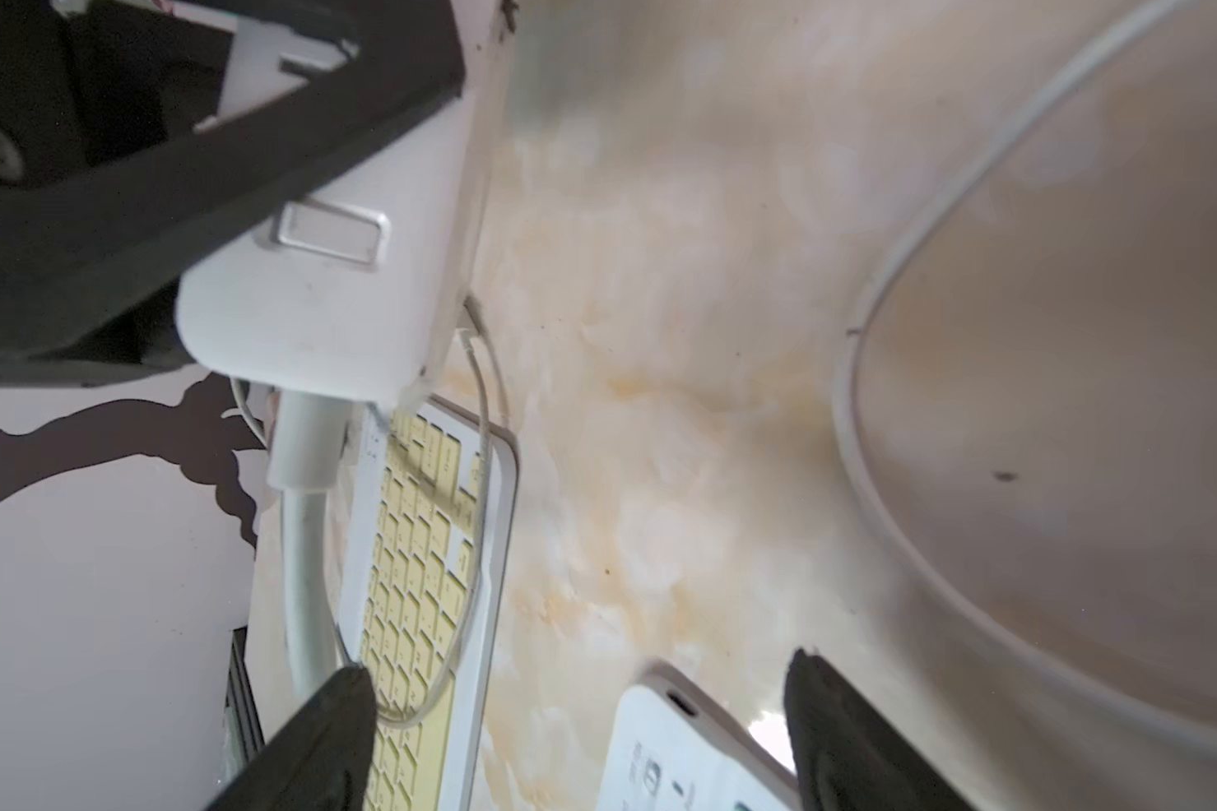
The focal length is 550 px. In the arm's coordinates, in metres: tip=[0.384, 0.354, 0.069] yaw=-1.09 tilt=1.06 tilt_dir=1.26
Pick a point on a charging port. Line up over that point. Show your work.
Charging port: pixel (681, 703)
Going straight down, the gripper lands at: (754, 648)
Error right in the picture ≈ -0.022 m
Error up in the picture ≈ -0.017 m
Picture right, in the arm's axes = (cos(yaw), sin(yaw)) = (cos(-1.09), sin(-1.09)) = (0.462, -0.887)
Picture up, in the arm's axes = (-sin(yaw), cos(yaw)) = (0.887, 0.462)
Move = error right × picture right + error up × picture up = -0.022 × (0.462, -0.887) + (-0.017) × (0.887, 0.462) = (-0.025, 0.012) m
Goal = tip + move = (0.384, 0.354) + (-0.025, 0.012) = (0.359, 0.366) m
Distance to move = √((-0.025)² + 0.012²) = 0.028 m
Lined up to begin with (within 0.02 m)? 0.028 ≥ 0.02, so no
